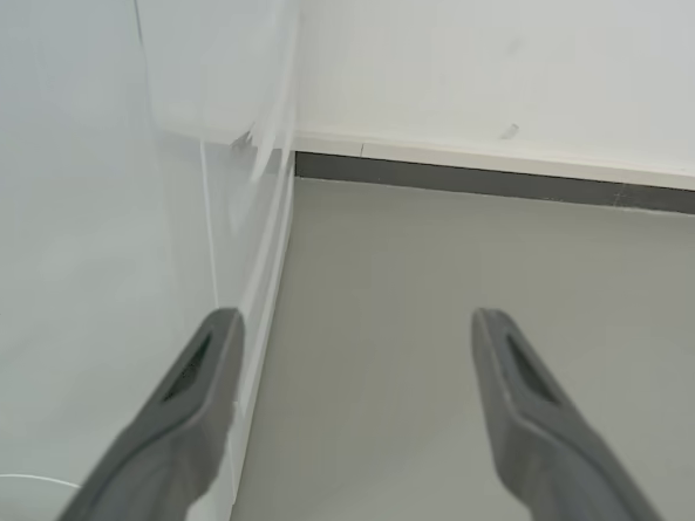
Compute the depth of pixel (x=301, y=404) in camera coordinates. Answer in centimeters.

Relative to the camera, pixel (x=301, y=404) sits at a depth of 59.1 cm.

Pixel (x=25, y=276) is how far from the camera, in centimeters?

In this image, the depth of pixel (x=25, y=276) is roughly 24.2 cm.

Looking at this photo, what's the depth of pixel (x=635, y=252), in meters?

From the lens, pixel (x=635, y=252) is about 0.823 m away.

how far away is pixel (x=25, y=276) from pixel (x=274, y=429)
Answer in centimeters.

Measured point to point, pixel (x=274, y=429) and pixel (x=25, y=276) are 36.8 cm apart.

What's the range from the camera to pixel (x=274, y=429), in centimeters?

Pixel (x=274, y=429) lies at roughly 56.7 cm from the camera.

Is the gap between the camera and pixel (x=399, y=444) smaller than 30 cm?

no

